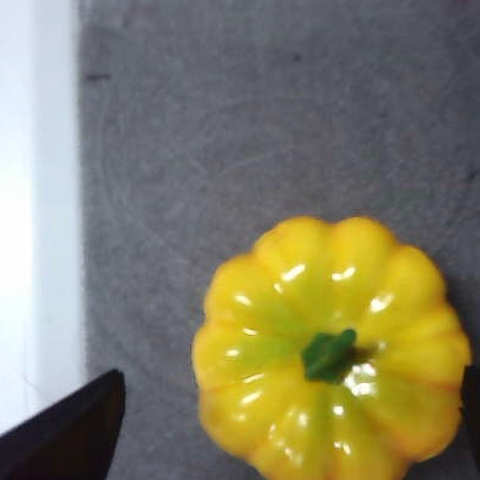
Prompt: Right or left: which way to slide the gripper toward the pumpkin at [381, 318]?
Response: Right

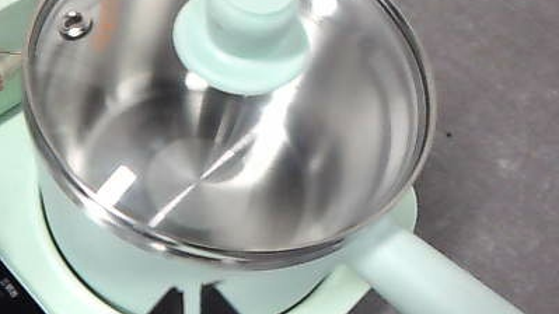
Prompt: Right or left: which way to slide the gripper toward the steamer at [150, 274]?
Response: Left

